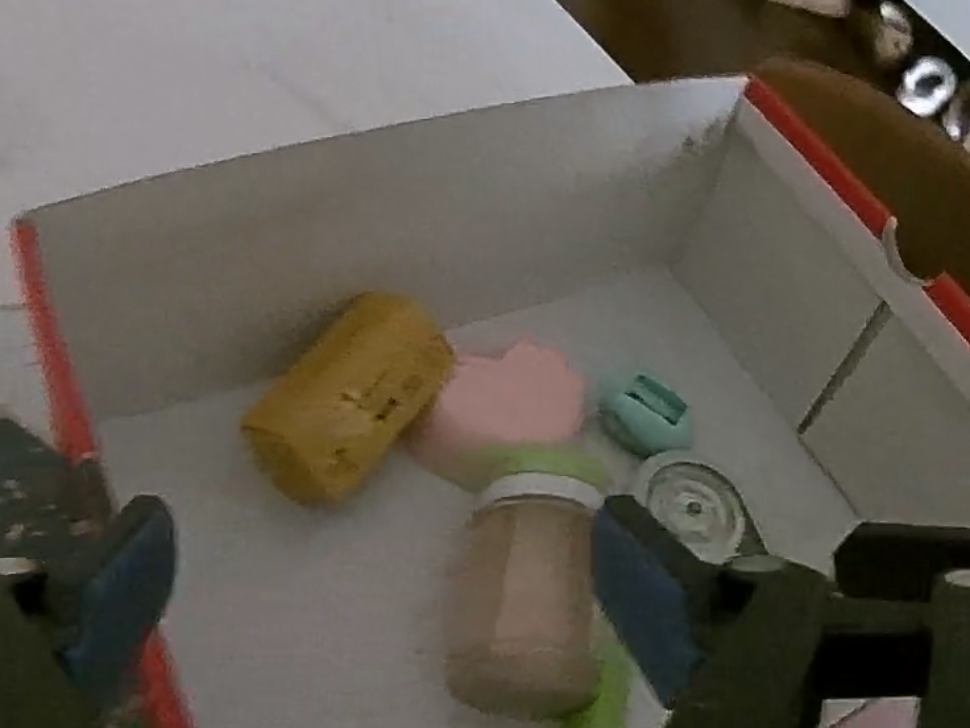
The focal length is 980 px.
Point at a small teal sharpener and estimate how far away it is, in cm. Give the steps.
Position in the image: (643, 410)
Edge pixels: (599, 425), (687, 405)
Size in pixels = √((687 - 599)² + (425 - 405)²) = 90 px
Real size ≈ 3.5 cm
Distance from the camera = focal length × real size / size in pixels = 980 × 3.5 / 90 = 38.1 cm
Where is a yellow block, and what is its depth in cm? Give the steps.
Position in the image: (344, 417)
Edge pixels: (274, 485), (426, 313)
Size in pixels = √((426 - 274)² + (485 - 313)²) = 230 px
Real size ≈ 7.8 cm
Distance from the camera = focal length × real size / size in pixels = 980 × 7.8 / 230 = 33.2 cm
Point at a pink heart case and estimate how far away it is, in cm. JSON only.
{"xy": [509, 404], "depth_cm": 34.5}
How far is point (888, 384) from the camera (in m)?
0.325
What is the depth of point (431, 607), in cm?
31.2
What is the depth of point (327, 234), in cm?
32.8
